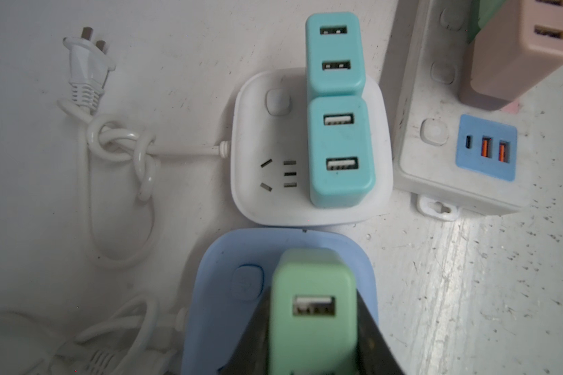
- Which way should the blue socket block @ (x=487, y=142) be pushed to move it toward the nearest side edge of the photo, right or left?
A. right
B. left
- A.
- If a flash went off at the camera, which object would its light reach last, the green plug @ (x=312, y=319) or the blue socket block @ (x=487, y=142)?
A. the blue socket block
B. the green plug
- A.
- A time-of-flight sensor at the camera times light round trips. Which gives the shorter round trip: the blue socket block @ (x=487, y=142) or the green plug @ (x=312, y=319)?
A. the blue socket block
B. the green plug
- B.
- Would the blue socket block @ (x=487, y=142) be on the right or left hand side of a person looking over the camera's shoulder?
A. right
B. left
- A.
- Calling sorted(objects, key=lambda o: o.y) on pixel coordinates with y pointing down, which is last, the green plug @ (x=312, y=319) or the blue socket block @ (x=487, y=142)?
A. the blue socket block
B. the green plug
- B.
